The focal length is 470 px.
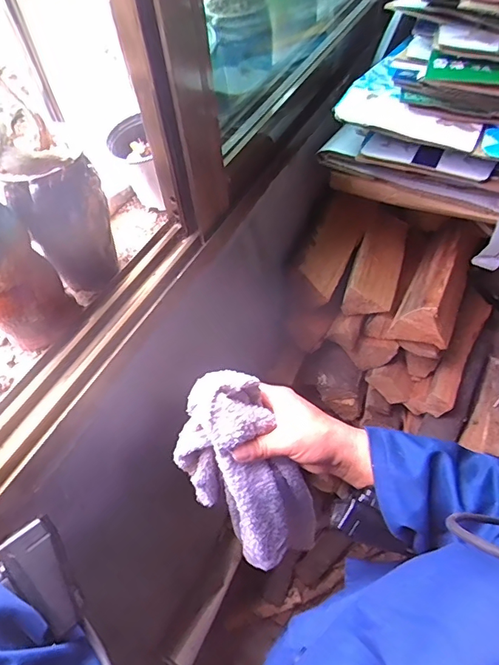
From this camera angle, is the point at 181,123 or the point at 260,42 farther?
the point at 260,42

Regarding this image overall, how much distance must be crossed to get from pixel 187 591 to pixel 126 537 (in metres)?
0.21

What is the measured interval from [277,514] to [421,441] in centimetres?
15.4

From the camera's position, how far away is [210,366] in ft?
2.22

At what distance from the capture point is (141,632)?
0.81 m

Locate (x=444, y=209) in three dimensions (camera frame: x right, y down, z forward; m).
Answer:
(0.256, -0.162, 0.615)

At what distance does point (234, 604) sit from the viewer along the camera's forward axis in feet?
3.77

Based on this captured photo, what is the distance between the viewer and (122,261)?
20.20 inches

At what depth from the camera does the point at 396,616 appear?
273 mm

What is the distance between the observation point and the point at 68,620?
29.5cm

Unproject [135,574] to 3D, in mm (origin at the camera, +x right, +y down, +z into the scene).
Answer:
(-191, 404, 782)

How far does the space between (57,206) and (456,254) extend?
557mm

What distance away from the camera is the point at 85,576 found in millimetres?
731

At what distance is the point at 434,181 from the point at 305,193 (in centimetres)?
17.2

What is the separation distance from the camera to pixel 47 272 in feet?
1.39

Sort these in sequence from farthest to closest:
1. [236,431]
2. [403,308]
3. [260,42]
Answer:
[403,308]
[260,42]
[236,431]

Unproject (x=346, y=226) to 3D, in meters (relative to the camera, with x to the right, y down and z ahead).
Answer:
(0.154, -0.169, 0.746)

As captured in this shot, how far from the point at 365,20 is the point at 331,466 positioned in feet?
2.43

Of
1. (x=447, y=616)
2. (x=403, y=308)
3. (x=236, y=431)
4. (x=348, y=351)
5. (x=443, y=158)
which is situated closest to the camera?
(x=447, y=616)

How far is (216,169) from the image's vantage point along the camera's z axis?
466mm

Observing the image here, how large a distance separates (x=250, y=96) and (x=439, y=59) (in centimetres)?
21.4

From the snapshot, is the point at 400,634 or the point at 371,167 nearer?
the point at 400,634

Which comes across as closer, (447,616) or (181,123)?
(447,616)
